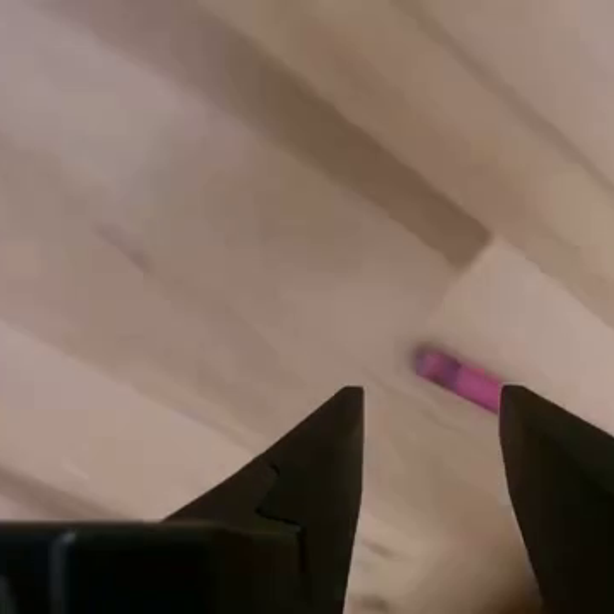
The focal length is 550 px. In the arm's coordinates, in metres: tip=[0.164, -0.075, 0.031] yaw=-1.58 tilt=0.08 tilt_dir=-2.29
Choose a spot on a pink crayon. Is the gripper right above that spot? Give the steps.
Pink crayon: pixel (440, 367)
Where the gripper would land: (413, 313)
Error right in the image ≈ 0.008 m
Error up in the image ≈ -0.017 m
Image right, in the arm's axes = (cos(yaw), sin(yaw)) = (cos(-1.58), sin(-1.58)) = (-0.009, -1.000)
Image up, in the arm's axes = (-sin(yaw), cos(yaw)) = (1.000, -0.009)
Move = error right · image right + error up · image up = 0.008 · (-0.009, -1.000) + (-0.017) · (1.000, -0.009) = (-0.017, -0.008) m
New position = tip + move = (0.164, -0.075) + (-0.017, -0.008) = (0.147, -0.083) m
Distance to move = √((-0.017)² + (-0.008)²) = 0.019 m
Lined up (within 0.02 m)? 0.019 < 0.02, so yes
